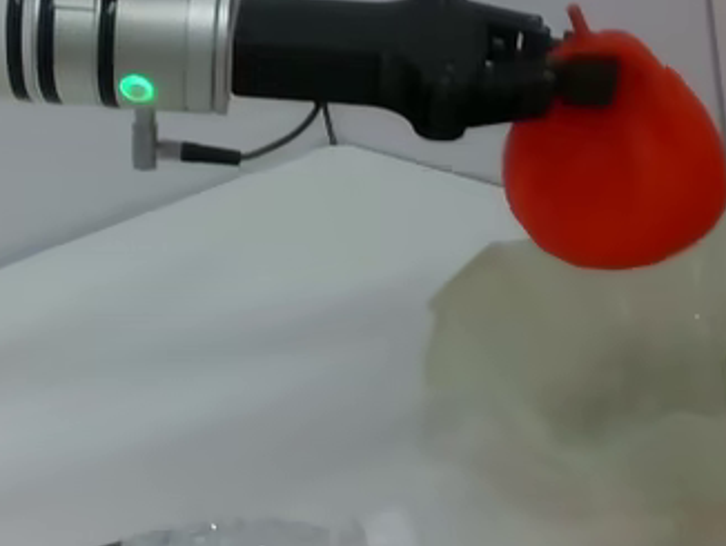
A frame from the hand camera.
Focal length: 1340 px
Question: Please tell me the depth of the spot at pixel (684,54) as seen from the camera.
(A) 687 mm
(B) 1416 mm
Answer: (A)

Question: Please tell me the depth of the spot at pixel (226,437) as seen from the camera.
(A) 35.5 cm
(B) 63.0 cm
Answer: (B)

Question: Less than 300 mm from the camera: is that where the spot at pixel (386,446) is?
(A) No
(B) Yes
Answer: (A)

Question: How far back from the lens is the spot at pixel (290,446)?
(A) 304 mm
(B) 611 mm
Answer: (B)

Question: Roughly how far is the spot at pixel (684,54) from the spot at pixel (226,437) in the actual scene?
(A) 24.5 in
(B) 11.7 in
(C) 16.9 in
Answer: (B)

